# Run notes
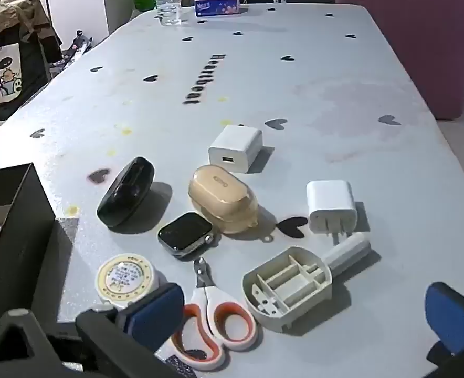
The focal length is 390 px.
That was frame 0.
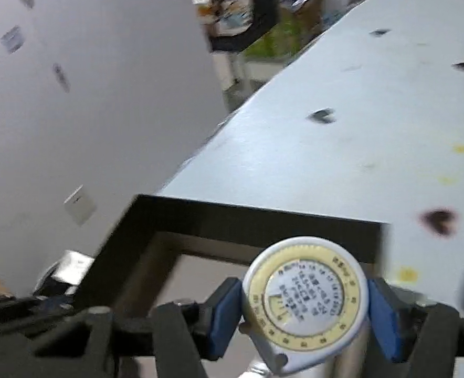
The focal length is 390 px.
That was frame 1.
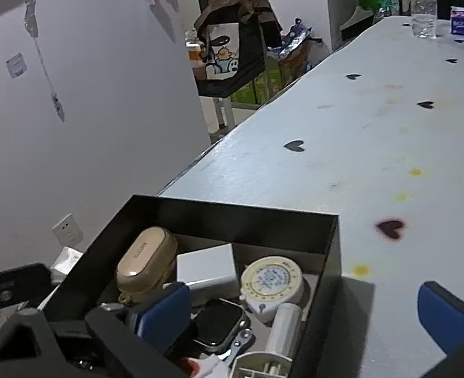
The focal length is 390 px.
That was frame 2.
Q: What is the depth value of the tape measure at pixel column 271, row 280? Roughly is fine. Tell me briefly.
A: Depth: 31 centimetres.
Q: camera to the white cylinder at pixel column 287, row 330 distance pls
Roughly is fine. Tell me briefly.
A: Somewhere near 26 centimetres.
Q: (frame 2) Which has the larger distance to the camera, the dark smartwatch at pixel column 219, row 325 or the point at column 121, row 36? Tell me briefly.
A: Farther: the point at column 121, row 36
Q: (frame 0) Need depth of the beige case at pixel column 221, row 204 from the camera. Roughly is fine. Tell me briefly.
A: 32 centimetres from the camera.
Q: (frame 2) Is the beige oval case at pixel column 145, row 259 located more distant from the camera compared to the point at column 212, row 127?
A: No
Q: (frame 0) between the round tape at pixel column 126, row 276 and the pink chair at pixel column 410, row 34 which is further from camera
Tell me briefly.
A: The pink chair is more distant.
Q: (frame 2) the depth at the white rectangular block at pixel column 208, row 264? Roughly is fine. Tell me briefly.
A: Somewhere near 32 centimetres.
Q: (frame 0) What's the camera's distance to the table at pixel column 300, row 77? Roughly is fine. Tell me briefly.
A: It's 61 centimetres away.
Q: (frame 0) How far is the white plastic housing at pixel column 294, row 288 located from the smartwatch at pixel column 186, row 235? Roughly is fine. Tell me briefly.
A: Roughly 11 centimetres in a straight line.
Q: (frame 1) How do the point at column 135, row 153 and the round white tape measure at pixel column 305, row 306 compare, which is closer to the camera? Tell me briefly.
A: Should be the round white tape measure at pixel column 305, row 306.
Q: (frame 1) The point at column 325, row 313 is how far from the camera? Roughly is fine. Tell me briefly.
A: The depth is 12 centimetres.
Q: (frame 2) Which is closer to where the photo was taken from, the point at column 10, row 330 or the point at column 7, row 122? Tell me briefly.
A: The point at column 10, row 330 sits closer.
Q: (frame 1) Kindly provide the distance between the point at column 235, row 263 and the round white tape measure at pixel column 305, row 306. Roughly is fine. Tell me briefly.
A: About 20 centimetres, straight-line.
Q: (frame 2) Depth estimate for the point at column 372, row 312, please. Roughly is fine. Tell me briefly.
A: Looks like 28 centimetres.
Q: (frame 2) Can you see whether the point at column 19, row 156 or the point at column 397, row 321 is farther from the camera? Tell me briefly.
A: The farther one is the point at column 19, row 156.
